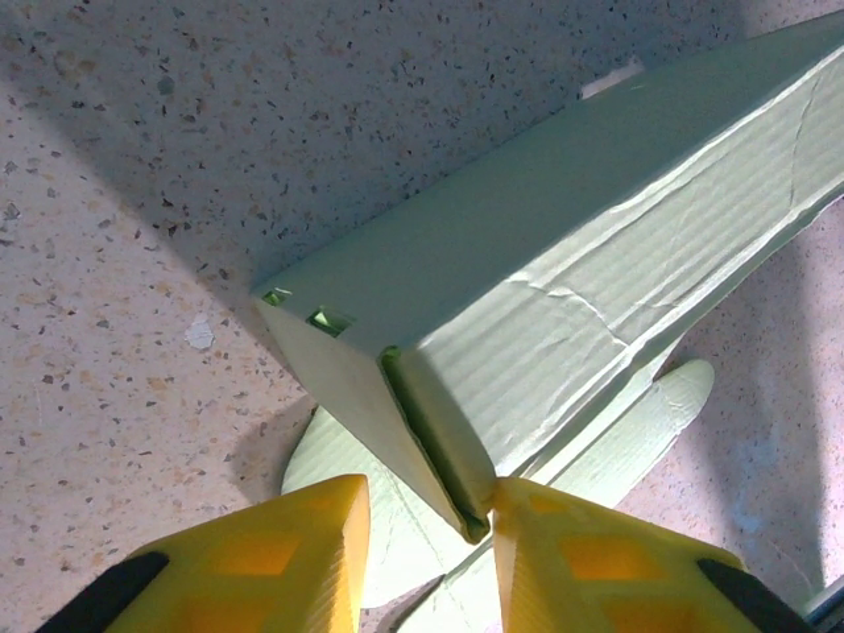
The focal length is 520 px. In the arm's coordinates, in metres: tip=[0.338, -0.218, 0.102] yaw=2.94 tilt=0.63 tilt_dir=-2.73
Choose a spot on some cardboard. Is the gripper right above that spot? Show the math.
Cardboard: at (470, 323)
Going straight down, the gripper lands at: (399, 480)
Gap right in the picture ≈ 0.005 m
Gap up in the picture ≈ 0.034 m
Picture right, in the arm's axes = (cos(yaw), sin(yaw)) = (cos(2.94), sin(2.94)) = (-0.980, 0.200)
Picture up, in the arm's axes = (-sin(yaw), cos(yaw)) = (-0.200, -0.980)
Move = gap right · picture right + gap up · picture up = 0.005 · (-0.980, 0.200) + 0.034 · (-0.200, -0.980) = (-0.012, -0.032) m
Target = tip + move = (0.338, -0.218) + (-0.012, -0.032) = (0.326, -0.250) m
Distance to move = √((-0.012)² + (-0.032)²) = 0.034 m
Lined up (within 0.02 m)? 0.034 ≥ 0.02, so no
